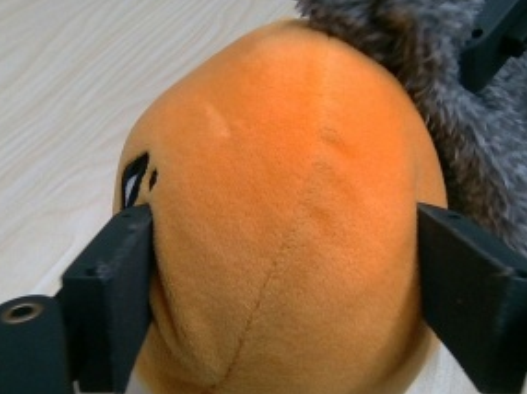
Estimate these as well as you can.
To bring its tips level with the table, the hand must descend 3.2 in.
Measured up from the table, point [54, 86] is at 0.0 in.
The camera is 6.8 in above the table.
